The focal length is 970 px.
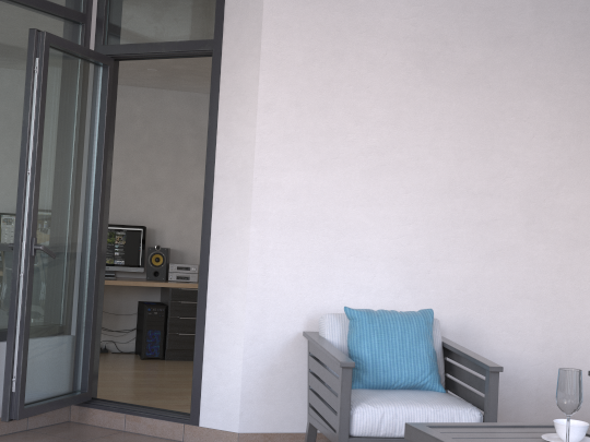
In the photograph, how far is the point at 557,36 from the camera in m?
5.75

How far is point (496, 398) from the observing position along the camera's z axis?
4.63m

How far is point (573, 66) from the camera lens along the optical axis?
578cm

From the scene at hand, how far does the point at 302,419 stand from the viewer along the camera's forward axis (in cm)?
528

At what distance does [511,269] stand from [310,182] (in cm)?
132

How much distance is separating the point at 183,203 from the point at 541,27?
5092 millimetres

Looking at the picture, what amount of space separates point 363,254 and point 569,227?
1.32 meters

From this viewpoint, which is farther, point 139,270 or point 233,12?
point 139,270

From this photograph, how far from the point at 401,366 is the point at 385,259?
29.2 inches

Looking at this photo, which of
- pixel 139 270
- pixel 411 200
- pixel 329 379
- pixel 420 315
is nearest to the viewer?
pixel 329 379

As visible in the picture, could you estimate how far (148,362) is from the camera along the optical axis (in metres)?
9.14

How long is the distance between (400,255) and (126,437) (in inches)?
71.7

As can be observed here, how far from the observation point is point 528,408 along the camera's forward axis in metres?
5.68

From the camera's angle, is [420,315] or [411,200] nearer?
[420,315]

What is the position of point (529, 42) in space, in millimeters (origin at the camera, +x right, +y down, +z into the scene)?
(1383, -1058, 5693)

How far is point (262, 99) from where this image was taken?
5.21 meters

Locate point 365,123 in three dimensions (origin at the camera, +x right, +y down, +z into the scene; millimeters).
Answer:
(393, -543, 5389)

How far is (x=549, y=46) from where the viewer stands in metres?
5.73

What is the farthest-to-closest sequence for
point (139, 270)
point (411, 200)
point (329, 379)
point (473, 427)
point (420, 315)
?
point (139, 270) > point (411, 200) > point (420, 315) > point (329, 379) > point (473, 427)

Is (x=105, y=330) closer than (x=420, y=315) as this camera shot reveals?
No

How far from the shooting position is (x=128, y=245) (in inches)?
380

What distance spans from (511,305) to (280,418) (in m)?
1.51

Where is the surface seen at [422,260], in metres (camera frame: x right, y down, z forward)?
(0.72, 0.22, 5.49)
